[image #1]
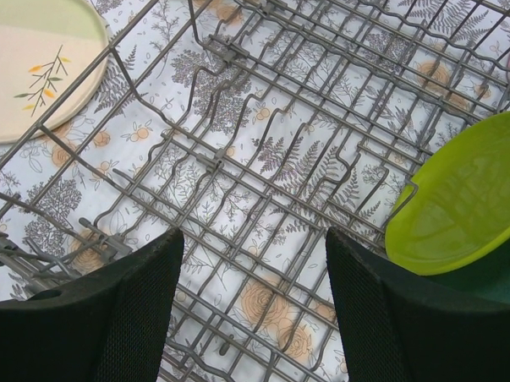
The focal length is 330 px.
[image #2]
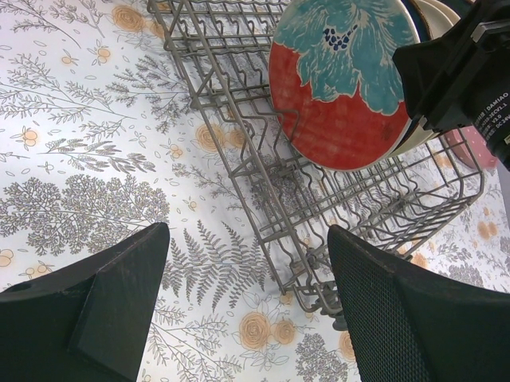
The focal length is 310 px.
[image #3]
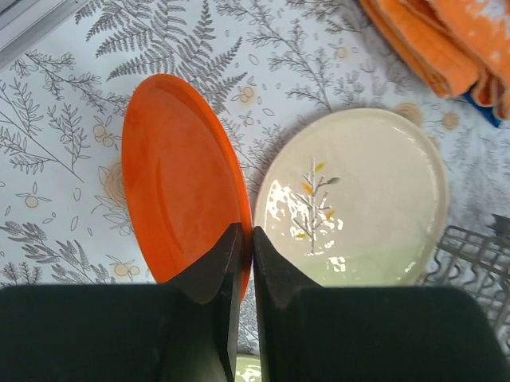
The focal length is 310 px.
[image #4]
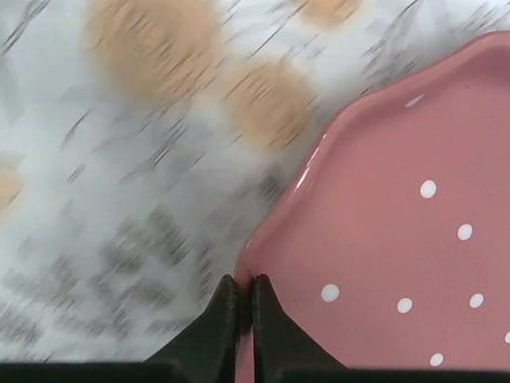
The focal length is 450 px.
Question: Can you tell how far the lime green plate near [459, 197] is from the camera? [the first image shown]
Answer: 0.271 m or so.

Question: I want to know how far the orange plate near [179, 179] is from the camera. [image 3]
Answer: Roughly 0.180 m from the viewpoint.

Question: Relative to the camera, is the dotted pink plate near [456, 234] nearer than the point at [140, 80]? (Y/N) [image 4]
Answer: N.

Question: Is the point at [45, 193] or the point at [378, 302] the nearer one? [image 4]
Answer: The point at [45, 193], by the look of it.

